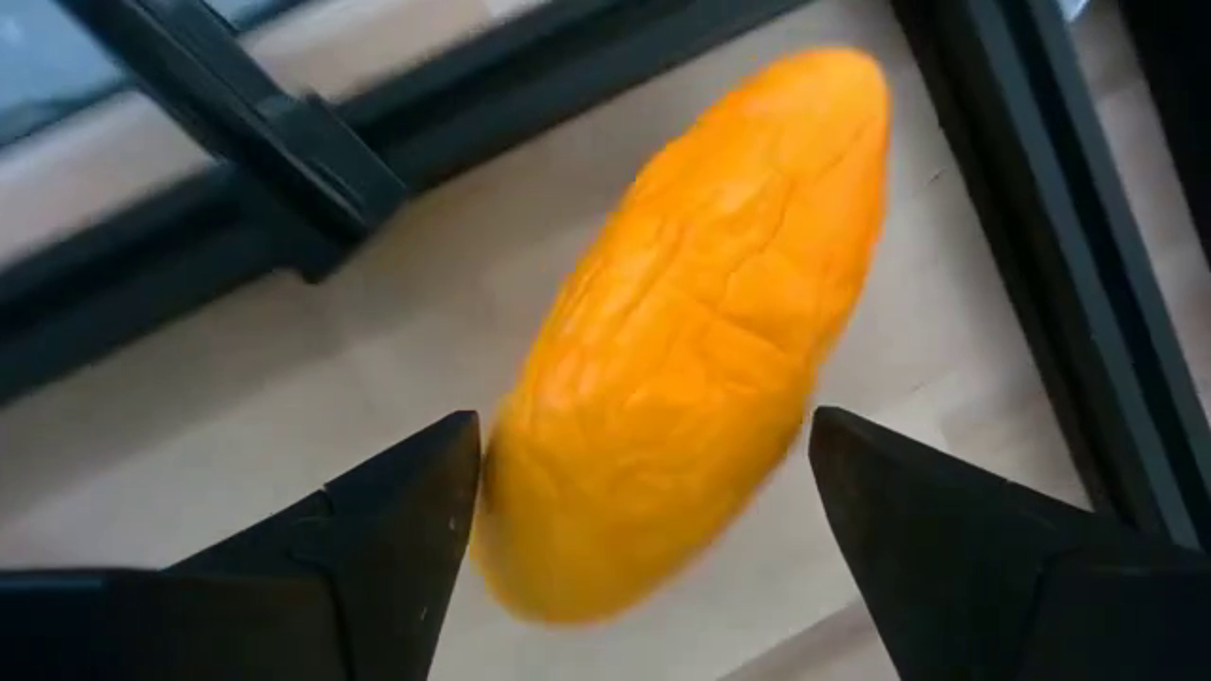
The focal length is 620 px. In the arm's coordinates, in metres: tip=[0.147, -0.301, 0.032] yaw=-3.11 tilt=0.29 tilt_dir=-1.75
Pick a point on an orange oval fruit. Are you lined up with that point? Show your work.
Orange oval fruit: pixel (684, 360)
Spot straight below the gripper: (661, 442)
Gap right in the image ≈ 0.002 m
Gap up in the image ≈ 0.016 m
Image right, in the arm's axes = (cos(yaw), sin(yaw)) = (cos(-3.11), sin(-3.11)) = (-1.000, -0.032)
Image up, in the arm's axes = (-sin(yaw), cos(yaw)) = (0.032, -1.000)
Move = gap right · image right + gap up · image up = 0.002 · (-1.000, -0.032) + 0.016 · (0.032, -1.000) = (-0.001, -0.016) m
Goal = tip + move = (0.147, -0.301) + (-0.001, -0.016) = (0.146, -0.317) m
Length of the move = √((-0.001)² + (-0.016)²) = 0.016 m
Lined up (within 0.02 m)? 0.016 < 0.02, so yes
